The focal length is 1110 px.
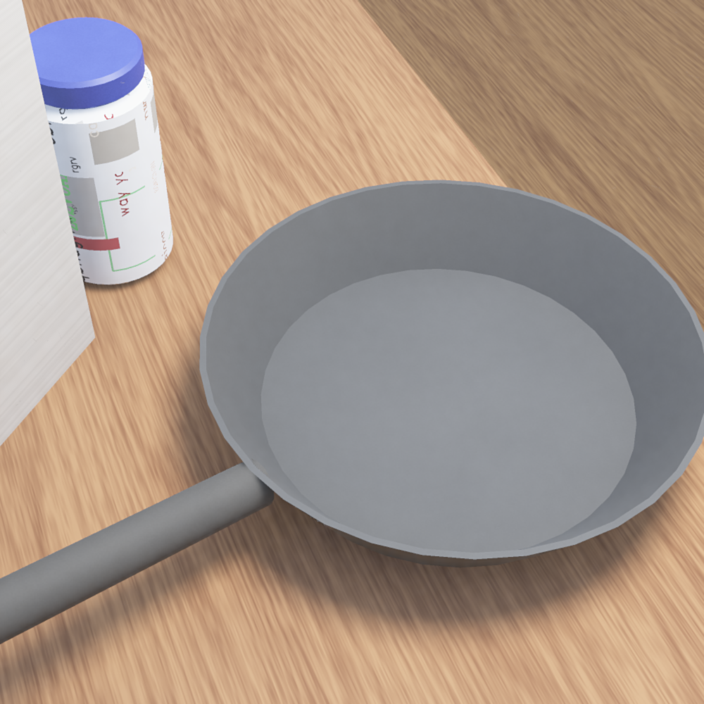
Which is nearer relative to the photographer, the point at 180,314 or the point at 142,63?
the point at 142,63

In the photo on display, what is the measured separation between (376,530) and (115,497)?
122 millimetres

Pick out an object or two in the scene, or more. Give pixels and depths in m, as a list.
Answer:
- jar [105,146]: 0.538 m

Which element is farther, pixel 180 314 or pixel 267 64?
pixel 267 64

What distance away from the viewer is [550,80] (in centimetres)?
208.8

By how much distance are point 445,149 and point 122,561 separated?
36.9 cm

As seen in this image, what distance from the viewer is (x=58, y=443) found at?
53.6cm

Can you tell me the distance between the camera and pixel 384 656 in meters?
0.463

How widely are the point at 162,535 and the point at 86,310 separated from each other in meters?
0.167

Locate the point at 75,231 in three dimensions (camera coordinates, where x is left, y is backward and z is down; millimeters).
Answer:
(143, -577, -62)

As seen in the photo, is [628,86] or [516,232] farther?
[628,86]

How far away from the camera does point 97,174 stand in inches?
21.57

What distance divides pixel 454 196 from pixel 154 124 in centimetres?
16.4

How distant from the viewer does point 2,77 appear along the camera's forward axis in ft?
1.462

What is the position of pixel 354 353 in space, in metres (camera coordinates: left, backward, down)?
(-0.001, -0.573, 0.001)

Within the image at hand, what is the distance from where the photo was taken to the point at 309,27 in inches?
31.17

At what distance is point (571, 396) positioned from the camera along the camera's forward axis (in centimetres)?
55.7

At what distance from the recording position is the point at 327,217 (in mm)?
593
